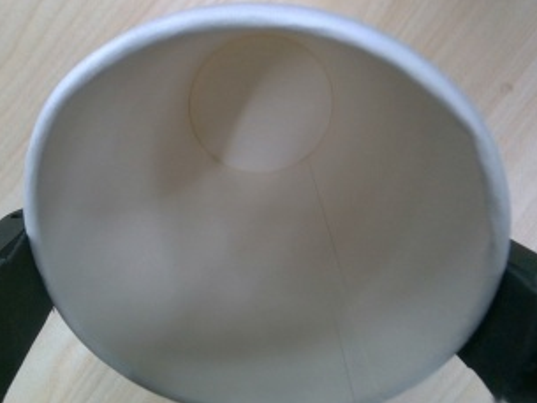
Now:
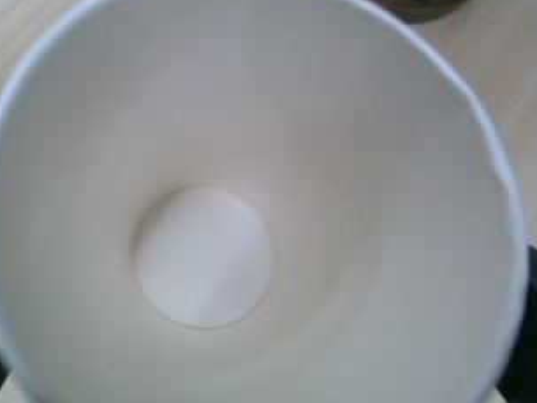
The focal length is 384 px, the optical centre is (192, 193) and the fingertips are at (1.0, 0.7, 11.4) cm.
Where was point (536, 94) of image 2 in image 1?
out of view
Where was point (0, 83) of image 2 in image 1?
[65, 46]
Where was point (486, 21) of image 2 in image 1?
out of view
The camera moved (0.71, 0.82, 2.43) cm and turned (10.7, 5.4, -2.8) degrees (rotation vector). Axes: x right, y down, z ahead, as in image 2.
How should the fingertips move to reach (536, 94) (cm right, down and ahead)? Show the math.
Match in image 1: out of view, so can't triangulate
Estimated depth ≈ 20.3 cm
Right of the camera ≈ 18.4 cm
Down from the camera ≈ -5.3 cm
Offset = (right, down, depth) − fingertips = (18.4, -5.3, 20.3) − (1.0, 0.7, 11.4) = (17.4, -6.0, 8.9) cm
Is that point where the fingertips would close? no
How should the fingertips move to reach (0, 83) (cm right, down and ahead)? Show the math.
Match in image 1: (65, 46)
Lens distortion: small
Without the rotation = (65, 46) rotated by (-10.7, -5.4, 2.8) degrees = (37, 113)
Shift in x = 37 − 0 = 37 px
Pixels from centre = 37 − 192 = -155 px
Depth = (focal length × move right − pixels from centre × move ahead) ÷ shift = (384 × 0.71 − (-155) × 2.43) ÷ 37 = (272.64 − (-376.65)) ÷ 37 = 649.29 ÷ 37 = 17.5 cm
Right of the camera = (x − centre x) × depth ÷ focal length = (0 − 192) × 17.5 ÷ 384 = -8.8 cm
Down from the camera = (y − centre y) × depth ÷ focal length = (83 − 193) × 17.5 ÷ 384 = -5.0 cm
Offset = (right, down, depth) − fingertips = (-8.8, -5.0, 17.5) − (1.0, 0.7, 11.4) = (-9.8, -5.7, 6.1) cm
Is that point where the fingertips would close? no
